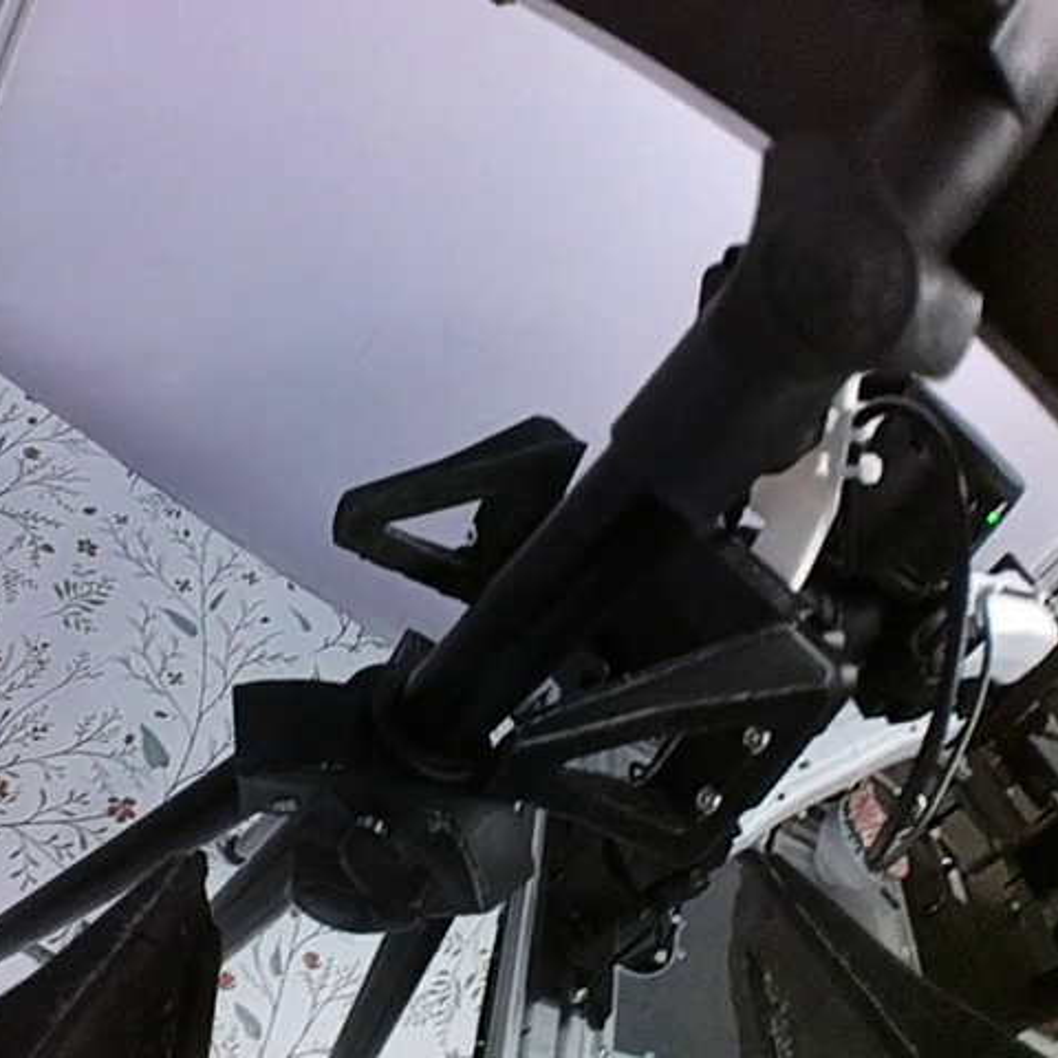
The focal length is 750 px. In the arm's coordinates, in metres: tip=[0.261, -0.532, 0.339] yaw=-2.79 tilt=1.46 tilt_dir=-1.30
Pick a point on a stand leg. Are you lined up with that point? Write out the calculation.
Stand leg: at (206, 810)
Going straight down, the gripper lands: below the picture
Gap right in the picture: about -0.027 m
Gap up in the picture: about 0.036 m
Picture right, in the arm's axes = (cos(yaw), sin(yaw)) = (cos(-2.79), sin(-2.79)) = (-0.939, -0.344)
Picture up, in the arm's axes = (-sin(yaw), cos(yaw)) = (0.344, -0.939)
Move = gap right * picture right + gap up * picture up = -0.027 * (-0.939, -0.344) + 0.036 * (0.344, -0.939) = (0.038, -0.025) m
Goal = tip + move = (0.261, -0.532) + (0.038, -0.025) = (0.299, -0.557) m
Length of the move = sqrt(0.038^2 + (-0.025)^2) = 0.045 m
Lined up (within 0.02 m)? 0.045 >= 0.02, so no
